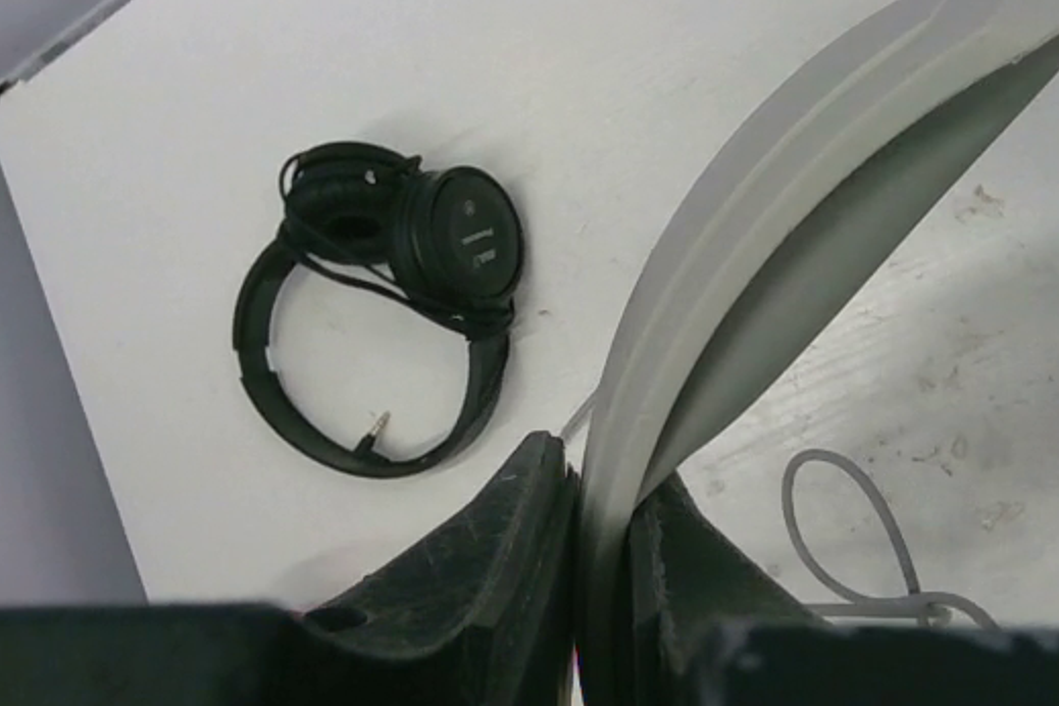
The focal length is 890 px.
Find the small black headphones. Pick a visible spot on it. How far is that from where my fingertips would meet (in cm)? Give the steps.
Where the fingertips would meet: at (601, 458), depth ≈ 14.9 cm
Small black headphones: at (374, 213), depth ≈ 41.3 cm
Forward = object depth - fingertip depth = 41.3 - 14.9 = 26.4 cm
Right of the fingertips ≈ -11.5 cm
Down from the fingertips ≈ -8.4 cm
Total distance = √(forward² + right² + down²) = √(26.4² + (-11.5)² + (-8.4)²) = 30.0 cm
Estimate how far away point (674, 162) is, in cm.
42.7
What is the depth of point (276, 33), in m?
0.506
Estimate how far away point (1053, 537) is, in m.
0.370
